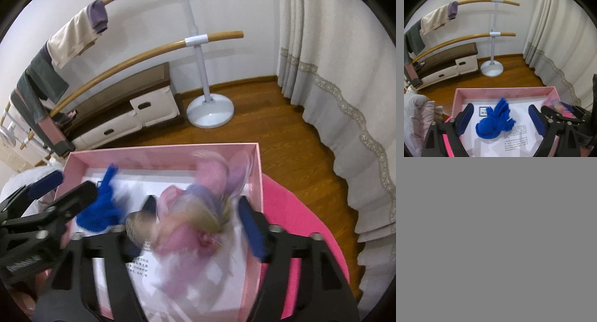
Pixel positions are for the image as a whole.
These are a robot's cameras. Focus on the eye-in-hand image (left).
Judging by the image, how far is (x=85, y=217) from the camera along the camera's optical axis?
15.0cm

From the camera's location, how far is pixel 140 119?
3.770ft

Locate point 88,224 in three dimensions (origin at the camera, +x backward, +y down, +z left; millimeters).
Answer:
(-150, 83, 140)

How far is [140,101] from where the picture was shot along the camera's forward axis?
1004 mm

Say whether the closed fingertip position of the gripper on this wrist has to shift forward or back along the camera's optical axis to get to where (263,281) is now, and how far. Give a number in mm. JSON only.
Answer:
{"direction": "back", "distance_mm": 85}

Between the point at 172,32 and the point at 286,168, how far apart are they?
1365 millimetres

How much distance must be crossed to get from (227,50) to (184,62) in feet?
1.360

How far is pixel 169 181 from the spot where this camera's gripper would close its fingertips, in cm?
7.8

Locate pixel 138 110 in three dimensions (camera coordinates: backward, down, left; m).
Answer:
(-1.066, -0.379, 0.444)

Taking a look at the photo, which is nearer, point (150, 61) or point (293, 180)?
point (293, 180)

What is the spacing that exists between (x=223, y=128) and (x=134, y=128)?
2.479 ft

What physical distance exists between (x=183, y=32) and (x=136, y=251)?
4.501ft

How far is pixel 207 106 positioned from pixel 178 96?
13.30 inches

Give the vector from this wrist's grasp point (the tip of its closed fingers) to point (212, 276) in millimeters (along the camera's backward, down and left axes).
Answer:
(-1, 91, -16)

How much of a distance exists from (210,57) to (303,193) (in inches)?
53.08

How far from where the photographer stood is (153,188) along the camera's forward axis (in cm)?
19.8

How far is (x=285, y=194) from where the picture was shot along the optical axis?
0.162 metres

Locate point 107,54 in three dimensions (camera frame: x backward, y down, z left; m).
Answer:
(-0.901, -0.897, 0.757)

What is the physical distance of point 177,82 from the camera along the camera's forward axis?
1321mm

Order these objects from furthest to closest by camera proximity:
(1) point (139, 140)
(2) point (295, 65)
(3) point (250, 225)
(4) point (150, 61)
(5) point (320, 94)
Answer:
(1) point (139, 140)
(4) point (150, 61)
(2) point (295, 65)
(5) point (320, 94)
(3) point (250, 225)

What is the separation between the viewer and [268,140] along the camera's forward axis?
1084mm

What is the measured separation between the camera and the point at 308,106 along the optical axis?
91.8 centimetres

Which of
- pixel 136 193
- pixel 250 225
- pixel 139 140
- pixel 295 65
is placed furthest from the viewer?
pixel 139 140

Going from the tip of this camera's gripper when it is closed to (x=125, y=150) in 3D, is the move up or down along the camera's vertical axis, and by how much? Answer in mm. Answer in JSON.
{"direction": "up", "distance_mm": 48}

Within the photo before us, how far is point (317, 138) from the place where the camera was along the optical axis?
97.7 centimetres

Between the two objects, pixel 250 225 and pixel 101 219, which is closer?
pixel 250 225

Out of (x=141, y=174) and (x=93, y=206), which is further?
(x=141, y=174)
